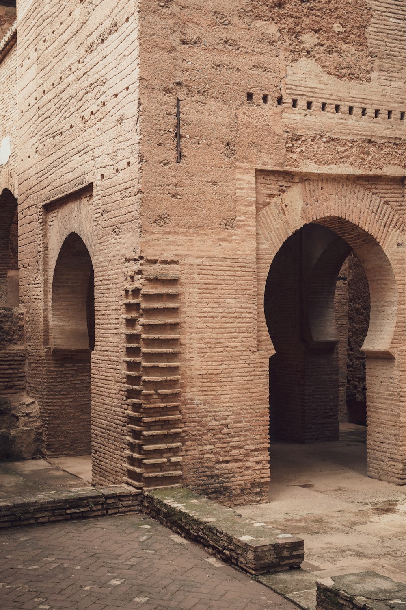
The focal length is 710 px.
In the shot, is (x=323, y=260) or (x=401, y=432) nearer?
(x=401, y=432)

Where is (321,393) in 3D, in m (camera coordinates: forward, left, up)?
(11.95, -2.01, -1.50)

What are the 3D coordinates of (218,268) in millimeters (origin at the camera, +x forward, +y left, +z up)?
(7930, -176, 413)

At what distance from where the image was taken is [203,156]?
7.91 meters

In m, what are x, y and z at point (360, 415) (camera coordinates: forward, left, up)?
(14.60, -3.26, -2.27)

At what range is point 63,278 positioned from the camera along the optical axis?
10.6m

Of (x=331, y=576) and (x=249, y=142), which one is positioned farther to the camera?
(x=249, y=142)

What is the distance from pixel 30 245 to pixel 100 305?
3228 mm

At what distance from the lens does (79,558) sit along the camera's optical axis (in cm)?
588

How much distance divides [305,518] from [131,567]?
8.08 ft

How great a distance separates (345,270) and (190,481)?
25.4 ft

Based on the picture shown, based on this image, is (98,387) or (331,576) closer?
(331,576)

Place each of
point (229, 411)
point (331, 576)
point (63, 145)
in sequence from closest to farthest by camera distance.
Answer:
1. point (331, 576)
2. point (229, 411)
3. point (63, 145)

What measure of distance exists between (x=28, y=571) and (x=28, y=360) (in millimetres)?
6068

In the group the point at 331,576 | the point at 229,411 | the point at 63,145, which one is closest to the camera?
the point at 331,576

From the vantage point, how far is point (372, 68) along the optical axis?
29.4ft

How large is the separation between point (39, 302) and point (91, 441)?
2811mm

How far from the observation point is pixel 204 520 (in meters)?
6.23

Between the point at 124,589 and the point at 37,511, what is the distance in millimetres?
2016

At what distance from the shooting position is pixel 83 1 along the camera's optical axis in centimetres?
916

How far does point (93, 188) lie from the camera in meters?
8.91

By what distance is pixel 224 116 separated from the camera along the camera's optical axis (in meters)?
8.04

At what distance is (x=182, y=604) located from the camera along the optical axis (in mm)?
4906
